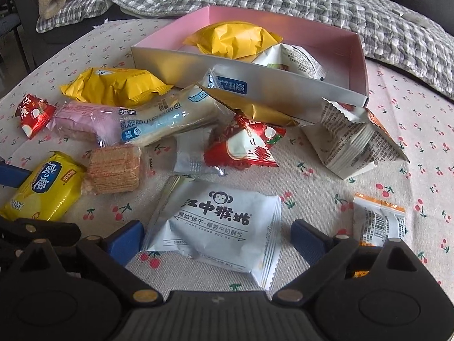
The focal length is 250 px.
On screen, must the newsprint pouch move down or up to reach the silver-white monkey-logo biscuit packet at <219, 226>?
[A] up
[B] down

[B]

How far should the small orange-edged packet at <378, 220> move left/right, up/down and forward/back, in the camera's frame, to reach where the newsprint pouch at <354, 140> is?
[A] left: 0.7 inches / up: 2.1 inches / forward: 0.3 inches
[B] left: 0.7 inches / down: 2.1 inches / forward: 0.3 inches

[A]

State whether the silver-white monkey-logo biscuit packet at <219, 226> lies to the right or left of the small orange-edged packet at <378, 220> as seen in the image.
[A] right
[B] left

[B]

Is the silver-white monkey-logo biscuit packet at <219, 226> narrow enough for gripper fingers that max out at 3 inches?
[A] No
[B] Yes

[B]

